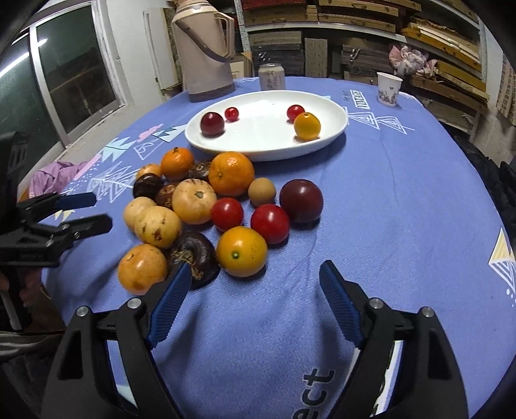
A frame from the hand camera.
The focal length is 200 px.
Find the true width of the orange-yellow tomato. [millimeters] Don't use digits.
Thirty-five millimetres
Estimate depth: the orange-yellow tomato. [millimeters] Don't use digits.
One hundred twenty-seven millimetres
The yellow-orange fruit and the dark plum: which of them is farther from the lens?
The dark plum
